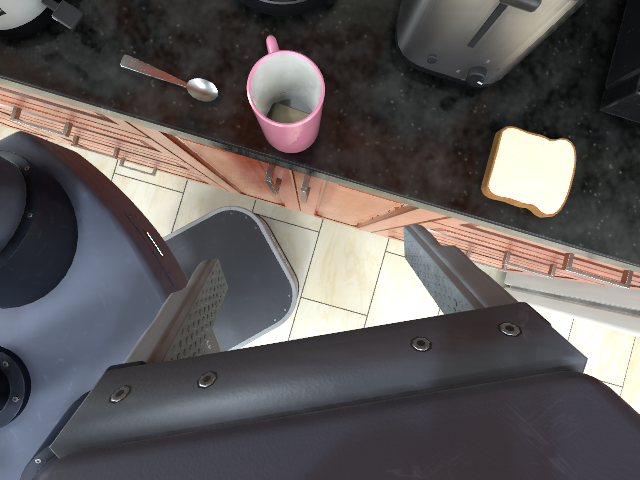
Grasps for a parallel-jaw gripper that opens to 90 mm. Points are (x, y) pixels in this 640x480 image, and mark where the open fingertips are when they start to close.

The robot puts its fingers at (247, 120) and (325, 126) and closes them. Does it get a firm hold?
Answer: Yes

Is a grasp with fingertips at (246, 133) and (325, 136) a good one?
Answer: No

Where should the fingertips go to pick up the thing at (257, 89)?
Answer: [[257, 128], [323, 120]]

